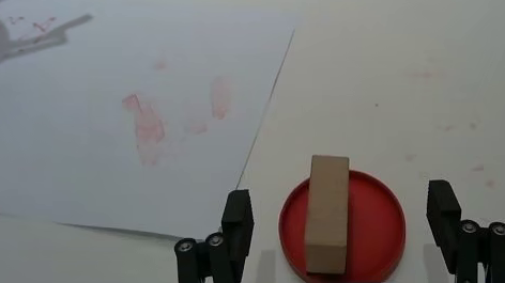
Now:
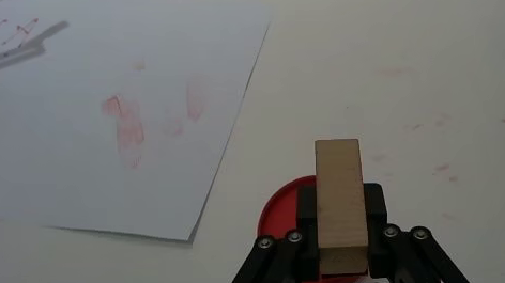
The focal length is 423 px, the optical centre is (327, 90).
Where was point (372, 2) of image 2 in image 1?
[398, 14]
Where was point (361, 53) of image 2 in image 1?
[389, 61]
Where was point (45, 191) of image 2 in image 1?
[56, 186]
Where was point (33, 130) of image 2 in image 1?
[46, 124]
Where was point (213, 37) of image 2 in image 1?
[237, 41]
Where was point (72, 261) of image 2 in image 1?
[83, 259]
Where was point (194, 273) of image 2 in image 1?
hidden
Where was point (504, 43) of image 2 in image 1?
out of view
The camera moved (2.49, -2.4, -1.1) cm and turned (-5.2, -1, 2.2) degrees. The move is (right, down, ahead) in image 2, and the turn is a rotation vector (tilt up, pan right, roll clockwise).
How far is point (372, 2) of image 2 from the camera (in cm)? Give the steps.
Same point in image 1: (398, 14)
Lens distortion: small
With the camera's turn undone = (398, 14) rotated by (5.2, 1, -2.2) degrees = (403, -30)
Disparity in y = -30 - 2 = -32 px
Pixels from centre = -30 - 90 = -120 px
Depth = (focal length * move down - pixels from centre * move ahead) / disparity = (423 * (-2.4) - (-120) * (-1.1)) / (-32) = (-1015.2 - 132) / (-32) = -1147.2 / (-32) = 35.9 cm
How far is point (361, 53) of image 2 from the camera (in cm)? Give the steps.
Same point in image 1: (389, 61)
Lens distortion: small
With the camera's turn undone = (389, 61) rotated by (5.2, 1, -2.2) degrees = (395, 19)
Disparity in x = 395 - 361 = 34 px
Pixels from centre = 395 - 327 = 68 px
Depth = (focal length * move right - pixels from centre * move ahead) / disparity = (423 * 2.49 - 68 * (-1.1)) / 34 = (1053.27 - (-74.8)) / 34 = 1128.07 / 34 = 33.2 cm
